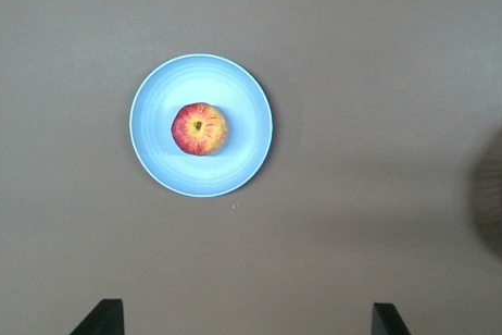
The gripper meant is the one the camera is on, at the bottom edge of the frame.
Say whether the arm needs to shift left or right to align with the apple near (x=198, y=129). left
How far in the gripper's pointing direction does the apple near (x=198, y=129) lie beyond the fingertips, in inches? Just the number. 15.4
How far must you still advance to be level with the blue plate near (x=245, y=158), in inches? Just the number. 17.4
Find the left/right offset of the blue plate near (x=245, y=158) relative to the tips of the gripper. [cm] left: 3.3
